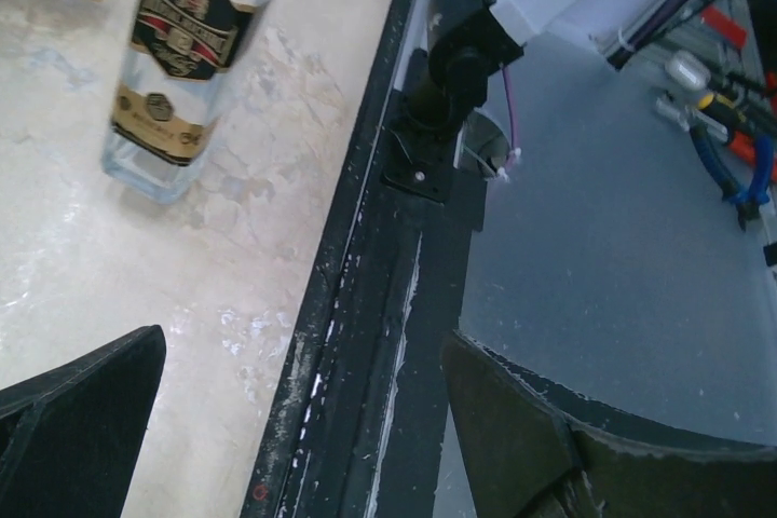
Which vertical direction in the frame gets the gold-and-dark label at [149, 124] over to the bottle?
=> Up.
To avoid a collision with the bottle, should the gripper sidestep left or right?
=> Right.
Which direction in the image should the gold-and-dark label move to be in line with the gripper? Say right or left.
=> Right.
